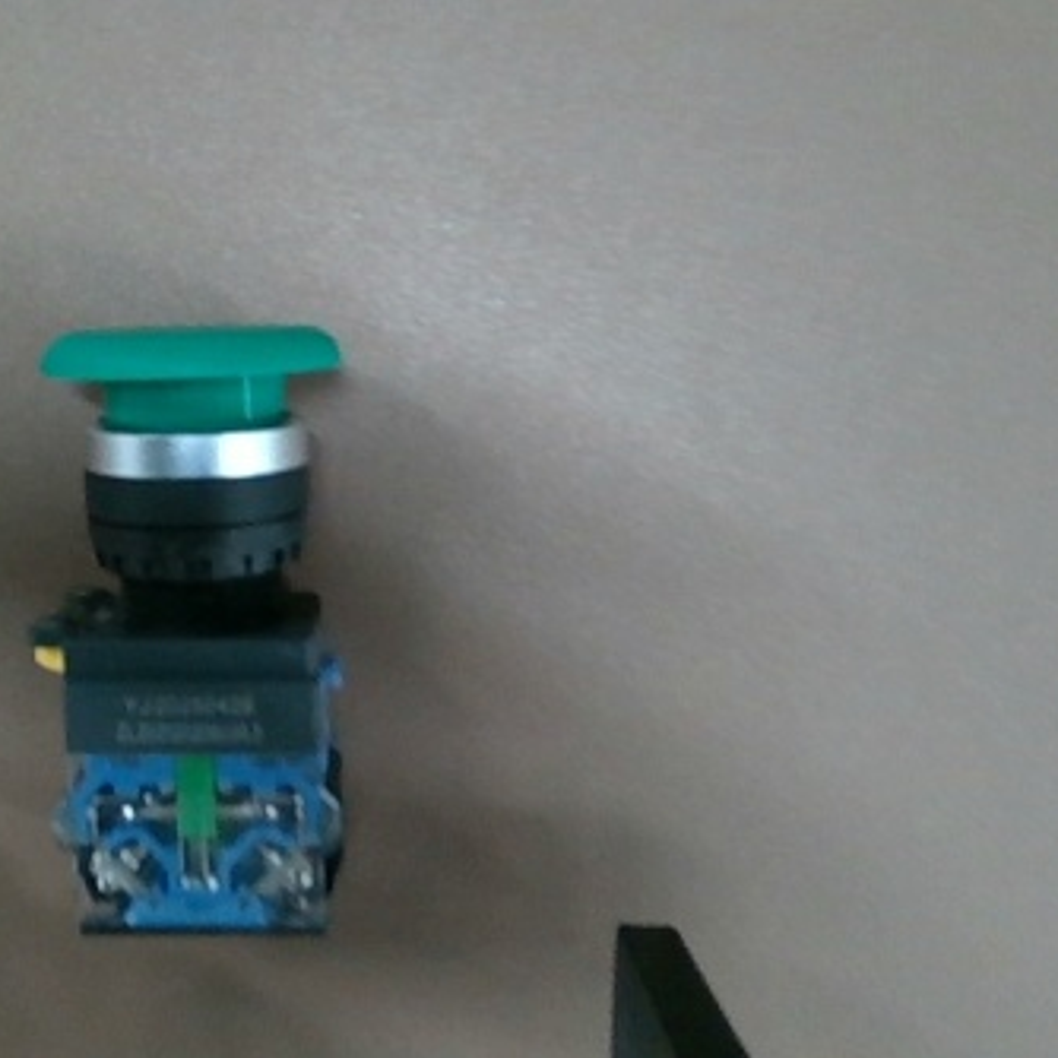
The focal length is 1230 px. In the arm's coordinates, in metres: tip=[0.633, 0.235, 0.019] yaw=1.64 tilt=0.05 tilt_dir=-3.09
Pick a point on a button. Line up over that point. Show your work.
Button: at (188, 666)
Going straight down, the gripper lands at: (275, 887)
Offset right in the image ≈ -0.008 m
Offset up in the image ≈ 0.040 m
Image right, in the arm's axes = (cos(yaw), sin(yaw)) = (cos(1.64), sin(1.64)) = (-0.069, 0.998)
Image up, in the arm's axes = (-sin(yaw), cos(yaw)) = (-0.998, -0.069)
Move = offset right × image right + offset up × image up = -0.008 × (-0.069, 0.998) + 0.040 × (-0.998, -0.069) = (-0.039, -0.011) m
Target = tip + move = (0.633, 0.235) + (-0.039, -0.011) = (0.594, 0.224) m
Distance to move = √((-0.039)² + (-0.011)²) = 0.041 m
Lined up to begin with (within 0.02 m)? 0.041 ≥ 0.02, so no
